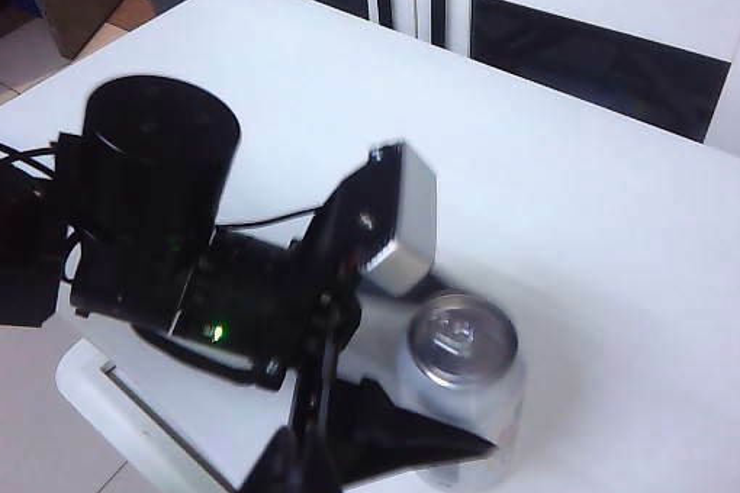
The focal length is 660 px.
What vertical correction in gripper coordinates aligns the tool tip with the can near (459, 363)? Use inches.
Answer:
down: 6.1 in
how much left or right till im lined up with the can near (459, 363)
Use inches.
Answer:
right: 2.1 in
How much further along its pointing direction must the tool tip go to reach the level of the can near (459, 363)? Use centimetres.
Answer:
approximately 15.9 cm
